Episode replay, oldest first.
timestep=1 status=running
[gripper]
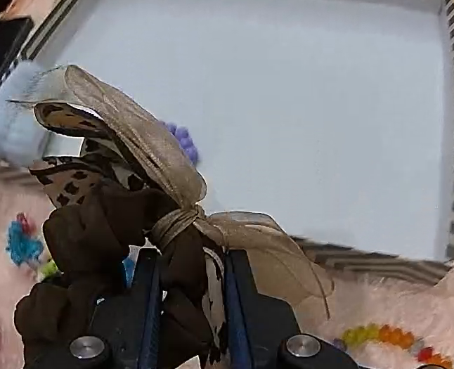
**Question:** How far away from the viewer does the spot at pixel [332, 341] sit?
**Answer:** ~211 mm

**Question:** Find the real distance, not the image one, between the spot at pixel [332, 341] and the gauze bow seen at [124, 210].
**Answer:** ~150 mm

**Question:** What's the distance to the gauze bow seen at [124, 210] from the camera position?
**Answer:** ~109 mm

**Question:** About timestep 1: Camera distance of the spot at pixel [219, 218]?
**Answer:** ~116 mm

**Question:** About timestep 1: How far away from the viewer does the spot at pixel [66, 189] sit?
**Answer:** ~124 mm

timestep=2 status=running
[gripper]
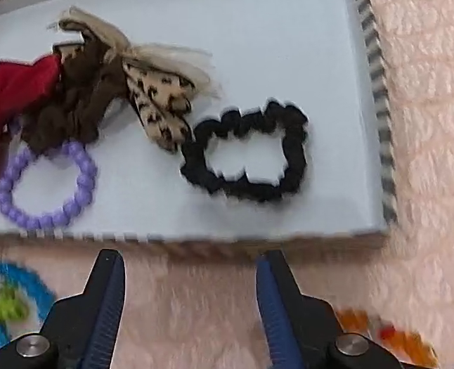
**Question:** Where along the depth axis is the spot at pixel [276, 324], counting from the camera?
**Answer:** ~100 mm

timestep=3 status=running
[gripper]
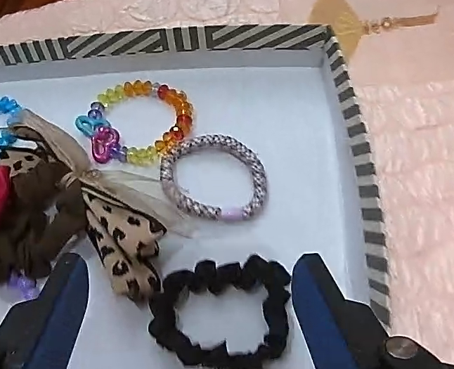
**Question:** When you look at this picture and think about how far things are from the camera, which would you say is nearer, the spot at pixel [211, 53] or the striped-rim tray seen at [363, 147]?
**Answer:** the striped-rim tray seen at [363, 147]

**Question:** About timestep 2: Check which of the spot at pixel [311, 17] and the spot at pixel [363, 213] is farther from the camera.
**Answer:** the spot at pixel [311, 17]

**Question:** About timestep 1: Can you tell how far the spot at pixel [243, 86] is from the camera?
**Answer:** ~302 mm

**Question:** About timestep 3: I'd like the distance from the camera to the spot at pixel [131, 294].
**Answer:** ~205 mm

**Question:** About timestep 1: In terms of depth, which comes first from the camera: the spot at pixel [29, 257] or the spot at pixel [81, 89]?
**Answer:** the spot at pixel [81, 89]

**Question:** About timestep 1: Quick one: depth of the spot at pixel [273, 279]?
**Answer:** ~121 mm

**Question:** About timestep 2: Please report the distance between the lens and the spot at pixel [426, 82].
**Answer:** ~229 mm

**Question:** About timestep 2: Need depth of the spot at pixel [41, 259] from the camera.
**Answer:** ~233 mm

